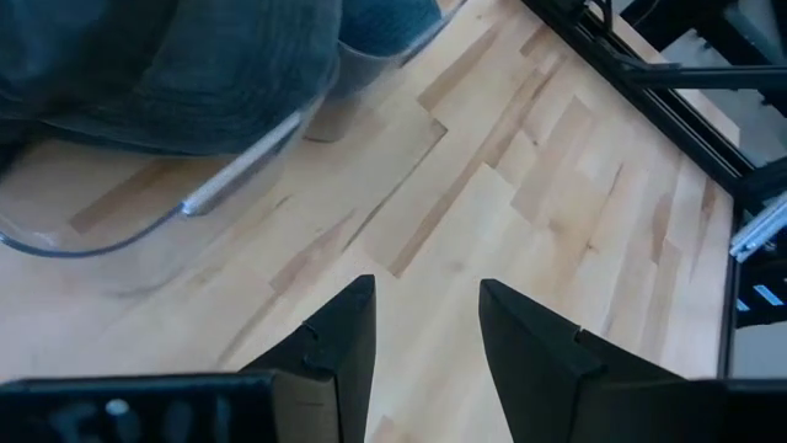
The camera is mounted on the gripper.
**Question:** How far from the tips of my gripper is the blue denim hat located at 387,25?
A. 21.2 cm
B. 11.0 cm
**Answer:** A

**Question:** displacement to the dark grey hat located at 185,62, fingertip origin, gripper axes
A. 11.3 cm to the right, 6.4 cm up and 11.0 cm forward
B. 11.3 cm to the left, 6.4 cm down and 11.0 cm forward
C. 11.3 cm to the right, 6.4 cm down and 11.0 cm forward
D. 11.3 cm to the left, 6.4 cm up and 11.0 cm forward
**Answer:** D

